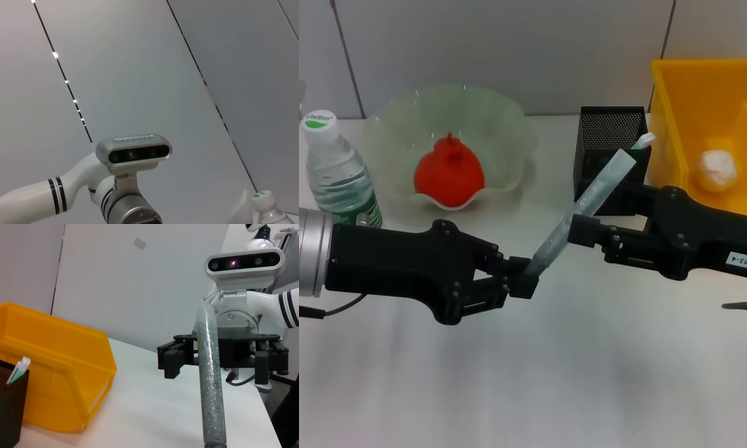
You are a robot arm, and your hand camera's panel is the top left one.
From where this photo was taken, how far away is the bottle cap located at (264, 198)? (Unit: millimeters)
about 410 millimeters

What's the depth of the surface at (170, 127) in this frame? (Unit: millimeters)
about 873 millimeters

depth of the surface at (128, 53)
(Unit: millimeters)
about 894 millimeters

distance from the bottle cap located at (264, 198) to the surface at (128, 53)? (Unit: millimeters)
about 622 millimeters

How far does the camera sit from the surface at (138, 85)? (Unit: millimeters)
about 881 millimeters

What's the camera depth reading for the surface at (219, 195)? (Unit: millimeters)
about 860 millimeters

